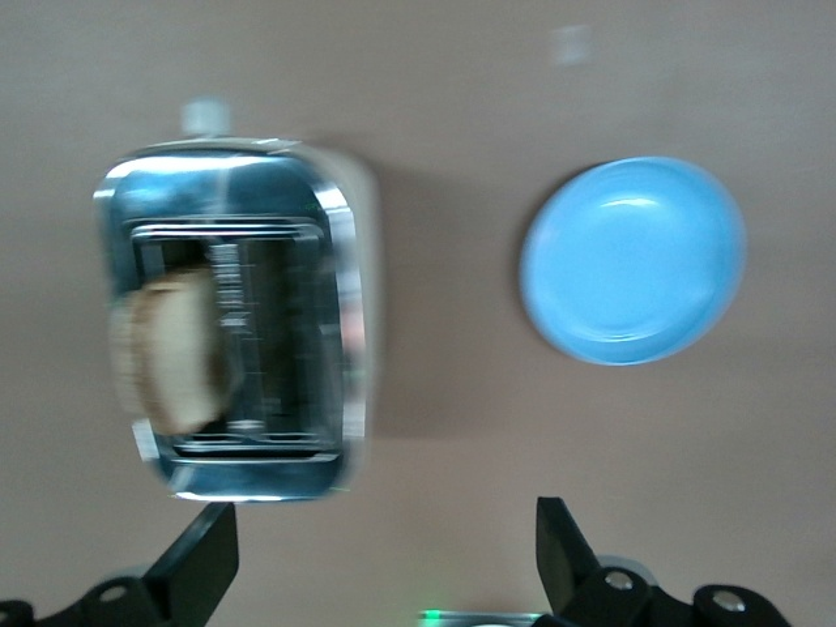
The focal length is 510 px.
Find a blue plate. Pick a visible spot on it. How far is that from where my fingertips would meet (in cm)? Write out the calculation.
Where the fingertips would meet: pixel (390, 510), depth: about 16.4 cm
Blue plate: pixel (634, 254), depth: about 48.4 cm
Ahead = object depth - fingertip depth = 48.4 - 16.4 = 32.0 cm
Right of the fingertips: about 21.4 cm
Down from the fingertips: about -12.5 cm
Total distance = sqrt(ahead^2 + right^2 + down^2) = sqrt(32.0^2 + 21.4^2 + (-12.5)^2) = 40.5 cm
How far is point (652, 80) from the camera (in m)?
0.444
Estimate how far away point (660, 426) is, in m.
0.552
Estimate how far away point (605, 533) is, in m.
0.597
